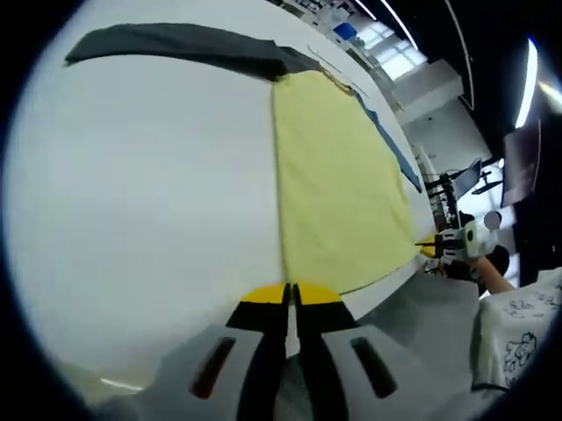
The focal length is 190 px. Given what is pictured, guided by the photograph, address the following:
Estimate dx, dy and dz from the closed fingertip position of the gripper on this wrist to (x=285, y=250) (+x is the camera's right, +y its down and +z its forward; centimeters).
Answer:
(0.0, -1.7, 1.3)

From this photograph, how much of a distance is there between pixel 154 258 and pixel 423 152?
2.65 m

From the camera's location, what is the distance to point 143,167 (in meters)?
0.09

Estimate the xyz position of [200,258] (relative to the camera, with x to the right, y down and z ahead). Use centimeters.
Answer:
(-5.3, 3.1, 9.8)

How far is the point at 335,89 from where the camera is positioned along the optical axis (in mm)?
320

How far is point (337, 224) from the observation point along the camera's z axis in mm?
185

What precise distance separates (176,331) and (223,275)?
0.05 metres

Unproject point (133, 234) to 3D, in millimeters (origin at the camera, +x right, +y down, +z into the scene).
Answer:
(-87, 16, 76)

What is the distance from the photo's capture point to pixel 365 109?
418mm

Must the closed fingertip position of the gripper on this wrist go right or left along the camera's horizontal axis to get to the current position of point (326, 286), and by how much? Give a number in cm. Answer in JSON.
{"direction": "right", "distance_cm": 3.5}

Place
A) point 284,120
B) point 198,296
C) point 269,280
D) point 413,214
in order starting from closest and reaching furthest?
point 198,296 → point 269,280 → point 284,120 → point 413,214

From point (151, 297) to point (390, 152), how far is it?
49.3 cm

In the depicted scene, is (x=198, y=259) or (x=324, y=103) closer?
(x=198, y=259)

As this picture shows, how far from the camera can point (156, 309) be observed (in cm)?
7.1

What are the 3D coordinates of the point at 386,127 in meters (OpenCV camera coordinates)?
(0.342, -0.276, 0.541)

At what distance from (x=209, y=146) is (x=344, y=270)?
16.4cm

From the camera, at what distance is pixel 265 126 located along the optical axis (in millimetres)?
166

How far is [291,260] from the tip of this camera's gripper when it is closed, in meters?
0.02

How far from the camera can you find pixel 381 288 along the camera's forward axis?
0.21 m

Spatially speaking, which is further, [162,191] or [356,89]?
[356,89]

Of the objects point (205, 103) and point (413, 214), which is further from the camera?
point (413, 214)

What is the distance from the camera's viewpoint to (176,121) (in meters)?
0.11

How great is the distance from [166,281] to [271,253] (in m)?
0.07

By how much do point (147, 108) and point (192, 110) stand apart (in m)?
0.04

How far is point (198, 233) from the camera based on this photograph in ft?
0.33

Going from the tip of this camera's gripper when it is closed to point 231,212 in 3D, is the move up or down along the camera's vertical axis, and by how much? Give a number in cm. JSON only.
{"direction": "up", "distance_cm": 4.6}

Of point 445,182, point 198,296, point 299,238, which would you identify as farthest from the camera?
point 445,182
